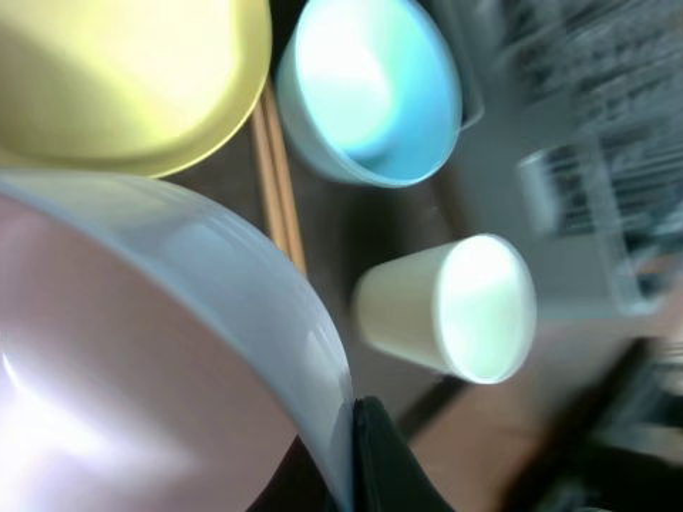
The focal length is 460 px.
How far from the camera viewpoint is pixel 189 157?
22.3cm

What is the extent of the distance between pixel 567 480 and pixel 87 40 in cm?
45.4

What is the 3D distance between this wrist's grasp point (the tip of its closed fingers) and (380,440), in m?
0.023

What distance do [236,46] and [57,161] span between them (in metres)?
0.110

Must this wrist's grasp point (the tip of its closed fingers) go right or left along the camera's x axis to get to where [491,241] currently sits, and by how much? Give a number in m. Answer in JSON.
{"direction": "right", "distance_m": 0.081}

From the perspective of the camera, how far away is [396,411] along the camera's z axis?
0.307 metres

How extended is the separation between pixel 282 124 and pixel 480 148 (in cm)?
15.5

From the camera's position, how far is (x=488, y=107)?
1.065ft

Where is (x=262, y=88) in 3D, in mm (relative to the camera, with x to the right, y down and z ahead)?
(-42, -88, 243)

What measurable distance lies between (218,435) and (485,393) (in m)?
0.277

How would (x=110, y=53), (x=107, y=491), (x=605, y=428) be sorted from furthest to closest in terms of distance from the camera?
(x=605, y=428) → (x=110, y=53) → (x=107, y=491)

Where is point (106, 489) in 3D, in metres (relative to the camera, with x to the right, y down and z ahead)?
(-0.067, 0.067, 0.131)

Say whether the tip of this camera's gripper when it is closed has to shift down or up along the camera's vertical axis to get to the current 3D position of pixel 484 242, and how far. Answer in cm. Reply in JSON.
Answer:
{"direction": "up", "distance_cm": 4.1}

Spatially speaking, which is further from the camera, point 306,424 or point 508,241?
point 508,241

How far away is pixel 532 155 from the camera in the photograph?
31.7 cm

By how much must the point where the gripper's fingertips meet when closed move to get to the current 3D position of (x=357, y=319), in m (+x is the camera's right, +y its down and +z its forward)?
(0.011, 0.006, 0.200)

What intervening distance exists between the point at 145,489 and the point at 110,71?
7.43 inches

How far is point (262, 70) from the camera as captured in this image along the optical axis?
0.245 metres

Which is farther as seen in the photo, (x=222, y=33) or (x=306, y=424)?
(x=222, y=33)

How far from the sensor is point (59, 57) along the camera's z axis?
21.0cm

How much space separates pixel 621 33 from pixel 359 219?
15.49 inches

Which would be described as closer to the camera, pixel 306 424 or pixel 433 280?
pixel 306 424

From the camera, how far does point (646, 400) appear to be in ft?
1.525

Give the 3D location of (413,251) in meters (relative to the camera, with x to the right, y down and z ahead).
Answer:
(0.051, -0.004, 0.330)

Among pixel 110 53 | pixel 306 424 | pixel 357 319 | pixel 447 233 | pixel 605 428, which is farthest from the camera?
pixel 605 428

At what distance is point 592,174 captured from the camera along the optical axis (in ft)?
0.961

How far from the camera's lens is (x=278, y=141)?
0.271 meters
